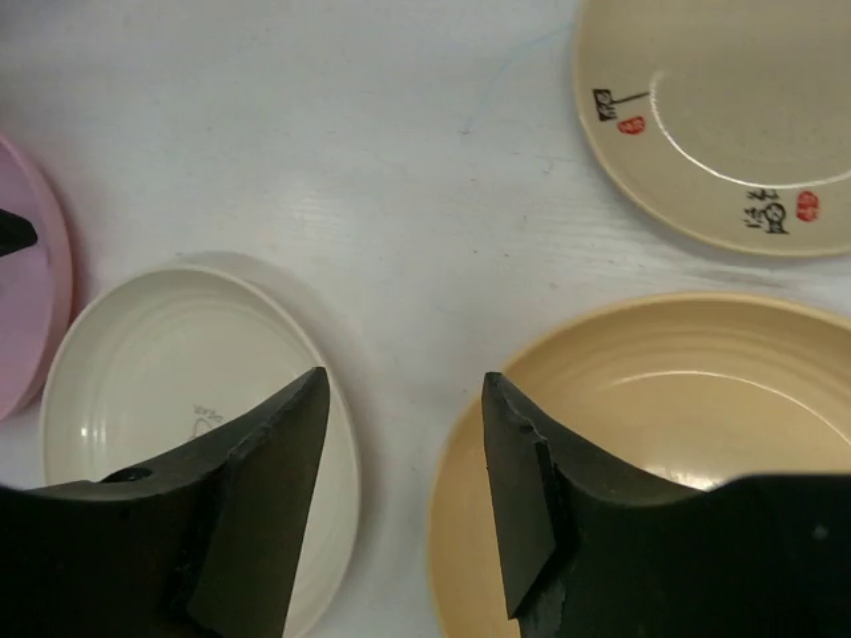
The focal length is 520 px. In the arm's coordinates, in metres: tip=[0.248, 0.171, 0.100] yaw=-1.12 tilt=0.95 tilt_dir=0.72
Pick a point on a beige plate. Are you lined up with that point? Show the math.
Beige plate: at (717, 120)
Where the gripper would land, going straight down: (479, 367)
Offset right in the picture ≈ 0.093 m
Offset up in the picture ≈ 0.095 m
Picture right, in the arm's axes = (cos(yaw), sin(yaw)) = (cos(-1.12), sin(-1.12)) = (0.436, -0.900)
Picture up, in the arm's axes = (-sin(yaw), cos(yaw)) = (0.900, 0.436)
Move = offset right · picture right + offset up · picture up = 0.093 · (0.436, -0.900) + 0.095 · (0.900, 0.436) = (0.126, -0.042) m
Target = tip + move = (0.248, 0.171) + (0.126, -0.042) = (0.374, 0.129) m
Length of the move = √(0.126² + (-0.042)²) = 0.133 m
Lined up (within 0.02 m)? 0.133 ≥ 0.02, so no
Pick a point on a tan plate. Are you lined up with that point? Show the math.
Tan plate: at (692, 386)
Where the gripper would land, going straight down: (479, 367)
Offset right in the picture ≈ 0.083 m
Offset up in the picture ≈ -0.005 m
Picture right, in the arm's axes = (cos(yaw), sin(yaw)) = (cos(-1.12), sin(-1.12)) = (0.436, -0.900)
Picture up, in the arm's axes = (-sin(yaw), cos(yaw)) = (0.900, 0.436)
Move = offset right · picture right + offset up · picture up = 0.083 · (0.436, -0.900) + (-0.005) · (0.900, 0.436) = (0.032, -0.077) m
Target = tip + move = (0.248, 0.171) + (0.032, -0.077) = (0.280, 0.094) m
Length of the move = √(0.032² + (-0.077)²) = 0.083 m
Lined up (within 0.02 m)? 0.083 ≥ 0.02, so no
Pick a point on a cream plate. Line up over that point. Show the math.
Cream plate: at (160, 374)
Where the gripper would land, going straight down: (479, 367)
Offset right in the picture ≈ -0.180 m
Offset up in the picture ≈ -0.007 m
Picture right, in the arm's axes = (cos(yaw), sin(yaw)) = (cos(-1.12), sin(-1.12)) = (0.436, -0.900)
Picture up, in the arm's axes = (-sin(yaw), cos(yaw)) = (0.900, 0.436)
Move = offset right · picture right + offset up · picture up = -0.180 · (0.436, -0.900) + (-0.007) · (0.900, 0.436) = (-0.085, 0.159) m
Target = tip + move = (0.248, 0.171) + (-0.085, 0.159) = (0.163, 0.330) m
Length of the move = √((-0.085)² + 0.159²) = 0.180 m
Lined up before moving (within 0.02 m)? 0.180 ≥ 0.02, so no
